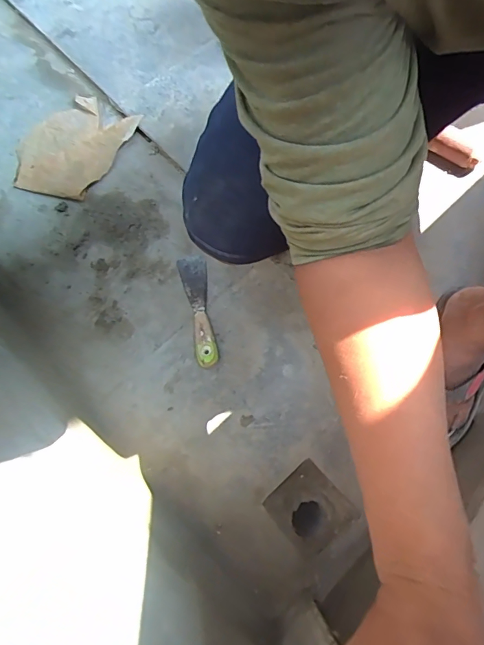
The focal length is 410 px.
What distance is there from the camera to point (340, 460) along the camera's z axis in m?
0.58

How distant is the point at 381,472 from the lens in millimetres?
239

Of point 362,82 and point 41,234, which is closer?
point 362,82

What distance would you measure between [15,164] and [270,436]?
2.027 ft

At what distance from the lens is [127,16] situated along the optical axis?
0.79m

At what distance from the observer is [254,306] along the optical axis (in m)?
0.65

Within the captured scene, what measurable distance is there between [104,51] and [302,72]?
73.9 centimetres

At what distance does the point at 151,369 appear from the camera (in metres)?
0.61

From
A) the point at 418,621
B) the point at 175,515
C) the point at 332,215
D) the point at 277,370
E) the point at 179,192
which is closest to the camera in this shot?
the point at 418,621

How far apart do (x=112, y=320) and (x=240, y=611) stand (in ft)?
1.42

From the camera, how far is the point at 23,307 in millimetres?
582

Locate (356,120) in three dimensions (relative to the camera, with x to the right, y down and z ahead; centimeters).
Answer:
(6.1, -10.8, 21.5)

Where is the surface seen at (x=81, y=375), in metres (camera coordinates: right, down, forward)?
(-0.233, 0.078, 0.589)

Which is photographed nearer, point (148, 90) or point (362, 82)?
point (362, 82)

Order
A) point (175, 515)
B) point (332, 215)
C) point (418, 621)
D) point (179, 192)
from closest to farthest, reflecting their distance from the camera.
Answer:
point (418, 621) < point (332, 215) < point (175, 515) < point (179, 192)

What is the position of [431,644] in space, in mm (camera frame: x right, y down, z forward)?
(85, 146, 183)

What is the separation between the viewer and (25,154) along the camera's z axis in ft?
2.28

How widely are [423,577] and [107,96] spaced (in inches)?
32.09

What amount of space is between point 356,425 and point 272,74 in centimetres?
21.0

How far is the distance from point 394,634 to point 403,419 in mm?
106

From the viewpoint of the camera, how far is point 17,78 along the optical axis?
2.486 ft

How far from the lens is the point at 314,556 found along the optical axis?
21.77 inches

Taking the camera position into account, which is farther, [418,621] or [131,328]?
[131,328]
